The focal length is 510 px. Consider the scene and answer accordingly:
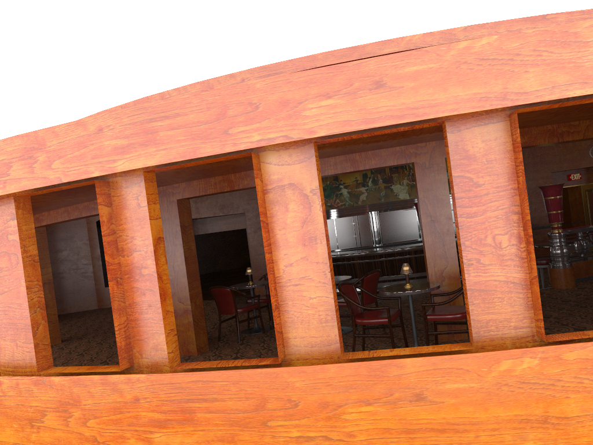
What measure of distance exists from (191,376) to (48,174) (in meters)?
1.87

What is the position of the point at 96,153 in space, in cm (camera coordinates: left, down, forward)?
(145, -55, 374)

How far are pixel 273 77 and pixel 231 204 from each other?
1157cm

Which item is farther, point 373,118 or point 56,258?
point 56,258

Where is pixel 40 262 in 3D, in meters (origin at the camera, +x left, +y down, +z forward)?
(4.43, 0.57, 8.89)

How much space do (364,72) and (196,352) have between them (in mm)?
4677

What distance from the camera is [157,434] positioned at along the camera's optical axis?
3.69 metres

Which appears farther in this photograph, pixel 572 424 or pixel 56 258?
pixel 56 258

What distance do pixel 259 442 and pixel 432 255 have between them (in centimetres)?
314

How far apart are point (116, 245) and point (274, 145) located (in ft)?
4.85

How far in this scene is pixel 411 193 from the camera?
15.3m

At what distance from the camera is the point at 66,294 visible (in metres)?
13.4

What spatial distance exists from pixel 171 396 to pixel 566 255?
264 inches

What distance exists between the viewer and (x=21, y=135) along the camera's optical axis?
397 centimetres

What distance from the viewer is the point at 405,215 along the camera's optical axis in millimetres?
15464

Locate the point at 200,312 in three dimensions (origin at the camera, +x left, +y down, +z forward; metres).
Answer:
(1.29, 1.10, 6.86)

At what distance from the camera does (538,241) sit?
1499cm

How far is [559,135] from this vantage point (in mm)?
5663

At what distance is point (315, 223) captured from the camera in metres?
3.53

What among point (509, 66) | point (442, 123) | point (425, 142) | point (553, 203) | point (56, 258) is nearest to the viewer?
point (509, 66)

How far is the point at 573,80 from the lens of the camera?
3049 millimetres

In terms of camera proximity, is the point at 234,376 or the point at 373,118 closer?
the point at 373,118

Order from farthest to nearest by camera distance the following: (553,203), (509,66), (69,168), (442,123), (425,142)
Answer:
(553,203), (425,142), (69,168), (442,123), (509,66)
